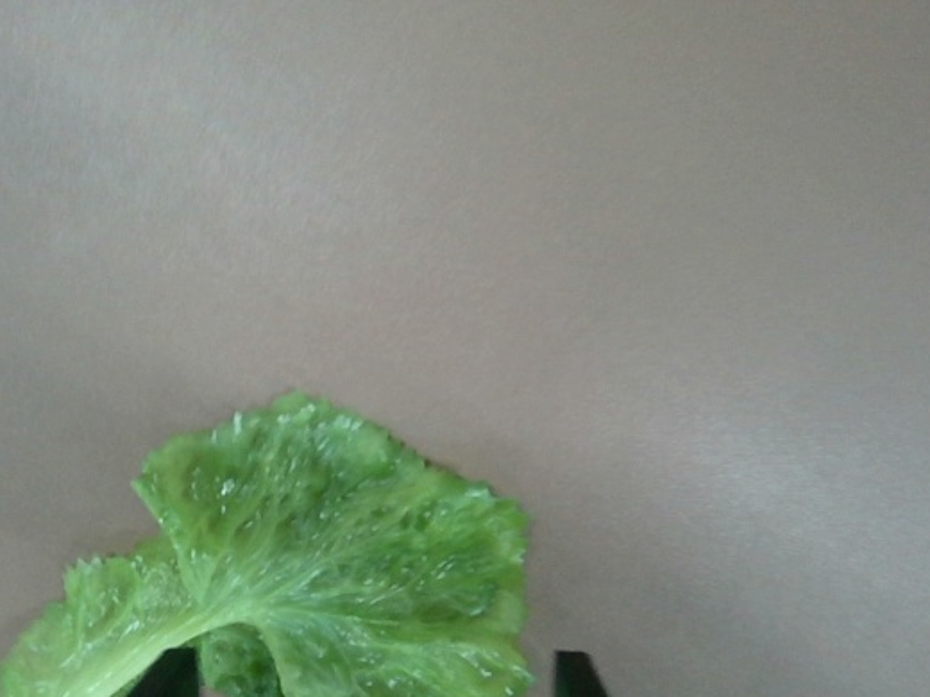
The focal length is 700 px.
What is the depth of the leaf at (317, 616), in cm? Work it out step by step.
Actual size ≈ 14.1 cm
Opposite edges: (67, 571), (521, 654)
Size in pixels = √((521 - 67)² + (654 - 571)²) = 462 px
Distance from the camera = focal length · actual size / size in pixels = 700 · 14.1 / 462 = 21.4 cm
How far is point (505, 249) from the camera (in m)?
0.21
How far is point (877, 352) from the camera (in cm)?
21.4
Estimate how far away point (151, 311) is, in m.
0.20
